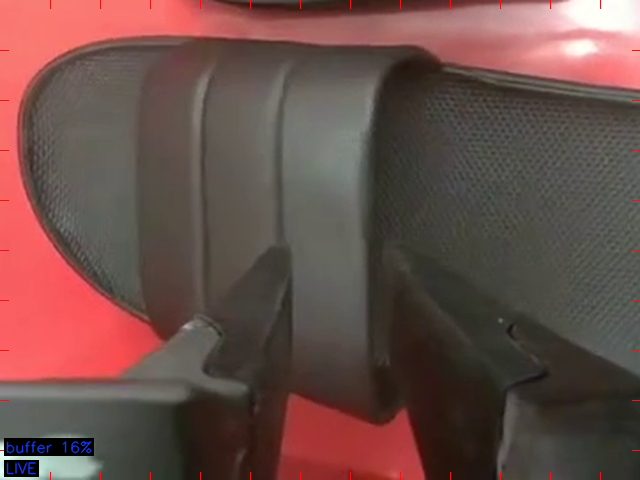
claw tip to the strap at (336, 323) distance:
4 centimetres.
